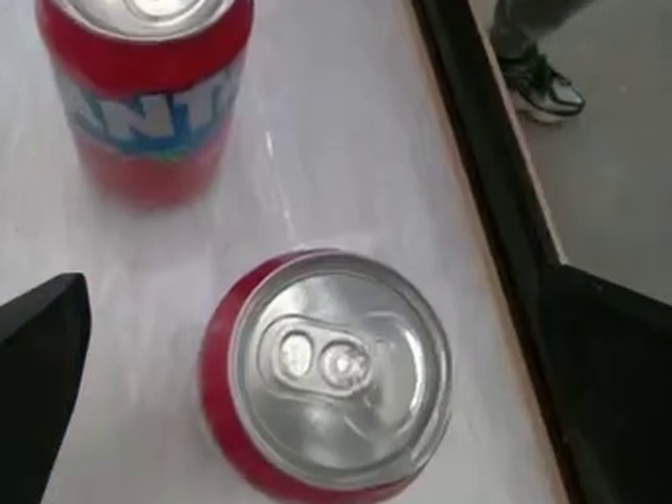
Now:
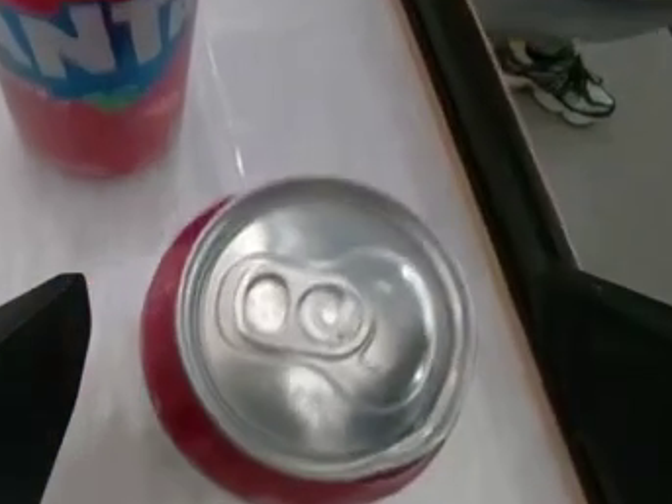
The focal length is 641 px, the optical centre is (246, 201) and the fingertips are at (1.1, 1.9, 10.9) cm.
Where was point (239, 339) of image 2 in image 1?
[273, 380]
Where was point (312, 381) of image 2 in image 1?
[328, 414]
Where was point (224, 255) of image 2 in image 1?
[265, 313]
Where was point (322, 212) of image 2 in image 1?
[343, 282]
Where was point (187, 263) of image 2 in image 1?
[237, 319]
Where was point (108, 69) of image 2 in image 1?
[167, 135]
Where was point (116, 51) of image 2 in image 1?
[175, 124]
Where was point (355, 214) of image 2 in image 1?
[369, 284]
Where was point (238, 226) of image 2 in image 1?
[277, 290]
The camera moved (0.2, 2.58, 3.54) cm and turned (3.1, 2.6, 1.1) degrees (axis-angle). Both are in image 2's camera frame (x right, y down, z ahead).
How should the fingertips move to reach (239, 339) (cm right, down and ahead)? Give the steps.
In image 1: (273, 380)
Lens distortion: small
Corrected for the turn = (273, 380) rotated by (-3.1, -2.6, -1.1) degrees = (248, 418)
Disparity in y = 418 − 339 = 79 px
Pixels from centre = 418 − 201 = 217 px
Depth = (focal length × move down − pixels from centre × move ahead) ÷ disparity = (641 × 2.58 − 217 × 3.54) ÷ 79 = (1653.78 − 768.18) ÷ 79 = 885.6 ÷ 79 = 11.2 cm
Right of the camera = (x − centre x) × depth ÷ focal length = (239 − 246) × 11.2 ÷ 641 = -0.1 cm
Down from the camera = (y − centre y) × depth ÷ focal length = (339 − 201) × 11.2 ÷ 641 = 2.4 cm
From the fingertips = (right, down, depth) − fingertips = (-0.1, 2.4, 11.2) − (1.1, 1.9, 10.9) = (-1.2, 0.5, 0.3) cm
Between the fingers? yes
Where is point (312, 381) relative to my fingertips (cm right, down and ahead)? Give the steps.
In image 1: (328, 414)
Lens distortion: small
Corrected for the turn = (328, 414) rotated by (-3.1, -2.6, -1.1) degrees = (304, 451)
Disparity in y = 451 − 381 = 70 px
Pixels from centre = 451 − 201 = 250 px
Depth = (focal length × move down − pixels from centre × move ahead) ÷ disparity = (641 × 2.58 − 250 × 3.54) ÷ 70 = (1653.78 − 885) ÷ 70 = 768.78 ÷ 70 = 11.0 cm
Right of the camera = (x − centre x) × depth ÷ focal length = (312 − 246) × 11.0 ÷ 641 = 1.1 cm
Down from the camera = (y − centre y) × depth ÷ focal length = (381 − 201) × 11.0 ÷ 641 = 3.1 cm
From the fingertips = (right, down, depth) − fingertips = (1.1, 3.1, 11.0) − (1.1, 1.9, 10.9) = (0.0, 1.2, 0.1) cm
Between the fingers? maybe
